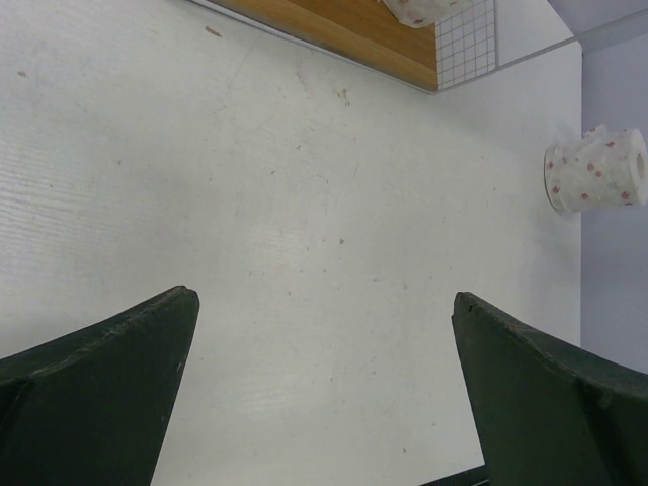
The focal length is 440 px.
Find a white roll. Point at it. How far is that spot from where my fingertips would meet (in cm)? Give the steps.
Where the fingertips would meet: at (322, 298), depth ≈ 14.9 cm
White roll: at (594, 169), depth ≈ 61.7 cm
Forward = object depth - fingertip depth = 61.7 - 14.9 = 46.8 cm
Right of the fingertips ≈ 37.0 cm
Down from the fingertips ≈ -12.9 cm
Distance = √(forward² + right² + down²) = √(46.8² + 37.0² + (-12.9)²) = 61.0 cm
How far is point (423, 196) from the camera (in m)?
0.458
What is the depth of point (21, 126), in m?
0.224
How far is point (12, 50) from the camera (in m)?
0.223
